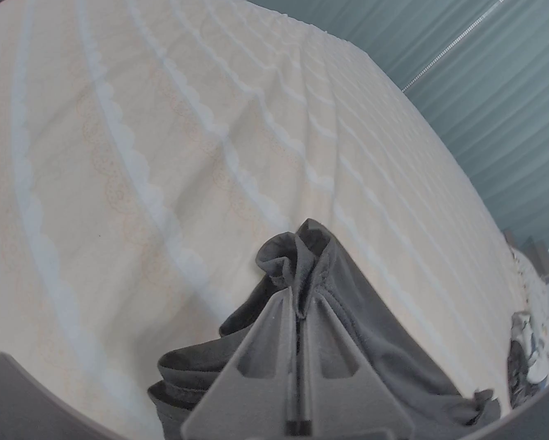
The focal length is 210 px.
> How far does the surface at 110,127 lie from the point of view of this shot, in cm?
13.2 cm
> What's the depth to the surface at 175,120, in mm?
163 mm
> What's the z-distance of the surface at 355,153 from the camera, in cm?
28.8 cm
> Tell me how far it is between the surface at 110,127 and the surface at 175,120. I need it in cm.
5.4 cm
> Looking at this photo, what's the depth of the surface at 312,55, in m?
0.401 m
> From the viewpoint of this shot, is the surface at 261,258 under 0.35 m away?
yes
